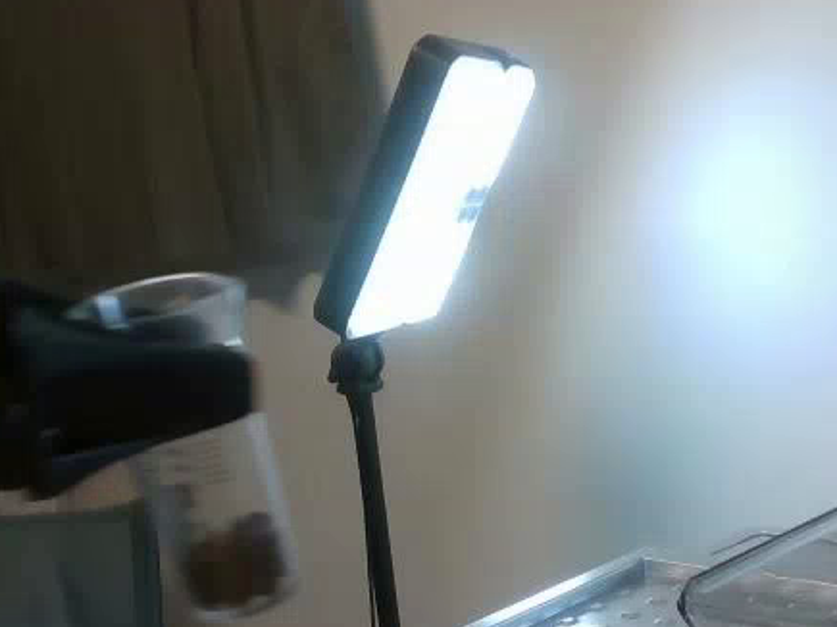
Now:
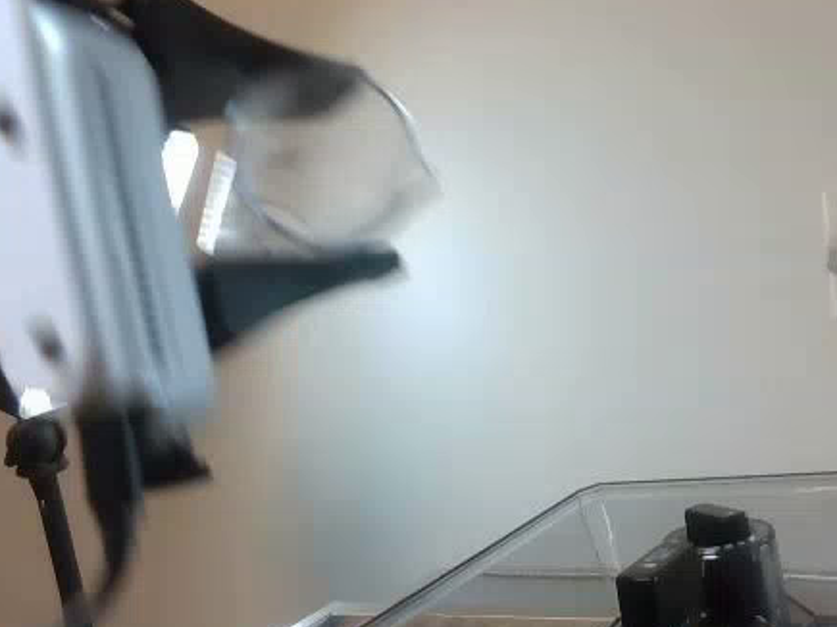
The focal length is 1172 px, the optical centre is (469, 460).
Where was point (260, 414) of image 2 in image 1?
[564, 354]
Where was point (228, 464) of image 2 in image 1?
[527, 400]
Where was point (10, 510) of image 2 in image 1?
[323, 424]
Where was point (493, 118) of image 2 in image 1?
out of view
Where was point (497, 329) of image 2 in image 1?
[822, 285]
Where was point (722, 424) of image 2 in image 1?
out of view
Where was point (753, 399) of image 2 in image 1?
out of view
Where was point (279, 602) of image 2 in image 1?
[564, 541]
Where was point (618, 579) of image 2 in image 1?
out of view
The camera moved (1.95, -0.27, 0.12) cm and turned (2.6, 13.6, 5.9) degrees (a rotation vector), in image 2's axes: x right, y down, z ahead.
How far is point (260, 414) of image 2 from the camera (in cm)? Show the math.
Match in image 1: (564, 354)
Lens distortion: small
Without the rotation = (564, 354) rotated by (-2.6, -13.6, -5.9) degrees = (276, 412)
Parallax in x = 276 - 260 = 16 px
Pixels from centre = 276 - 469 = -193 px
Depth = (focal length · move right - pixels from centre · move ahead) / parallax = (1172 · 1.95 - (-193) · 0.12) / 16 = (2285.4 - (-23.16)) / 16 = 2308.56 / 16 = 144.3 cm
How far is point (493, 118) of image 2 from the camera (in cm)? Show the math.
Match in image 1: out of view, so can't triangulate
Depth by eye ≈ 119.4 cm
